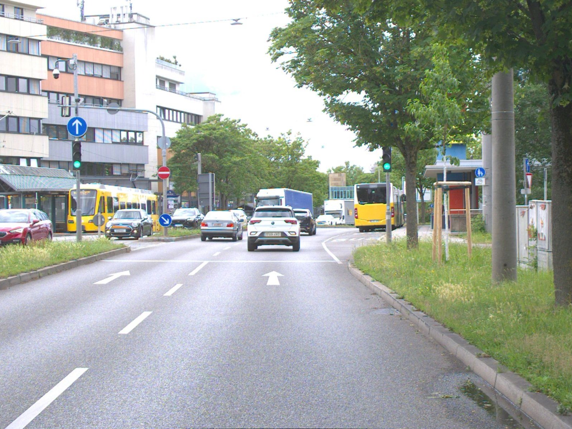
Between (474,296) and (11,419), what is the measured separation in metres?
8.74

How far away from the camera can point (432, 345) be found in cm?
1300

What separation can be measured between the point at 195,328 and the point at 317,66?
61.5ft

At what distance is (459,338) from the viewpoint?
12681 mm

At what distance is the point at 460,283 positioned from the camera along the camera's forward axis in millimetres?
17916

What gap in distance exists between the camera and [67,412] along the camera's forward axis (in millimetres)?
8847

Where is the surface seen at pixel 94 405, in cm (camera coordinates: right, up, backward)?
(-145, -143, -926)

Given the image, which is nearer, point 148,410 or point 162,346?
point 148,410

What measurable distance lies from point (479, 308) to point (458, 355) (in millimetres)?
2742

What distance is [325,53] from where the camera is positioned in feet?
96.5

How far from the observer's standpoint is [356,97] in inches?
1190

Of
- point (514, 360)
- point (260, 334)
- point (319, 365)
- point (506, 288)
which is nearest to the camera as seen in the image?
point (514, 360)

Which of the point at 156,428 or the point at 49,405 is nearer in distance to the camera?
the point at 156,428

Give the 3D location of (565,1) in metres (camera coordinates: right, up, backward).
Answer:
(2.76, 2.08, -12.08)

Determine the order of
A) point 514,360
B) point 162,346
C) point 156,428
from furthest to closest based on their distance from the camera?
point 162,346
point 514,360
point 156,428

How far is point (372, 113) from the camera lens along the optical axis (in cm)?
2995

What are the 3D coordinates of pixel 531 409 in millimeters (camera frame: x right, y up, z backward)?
(1752, -1383, -8764)

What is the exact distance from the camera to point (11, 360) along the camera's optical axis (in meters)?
11.8

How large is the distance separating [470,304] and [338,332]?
1906 millimetres

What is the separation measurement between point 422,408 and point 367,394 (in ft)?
2.33

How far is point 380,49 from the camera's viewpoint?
29.9 meters

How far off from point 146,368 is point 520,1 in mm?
7144

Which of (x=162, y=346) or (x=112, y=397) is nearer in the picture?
(x=112, y=397)
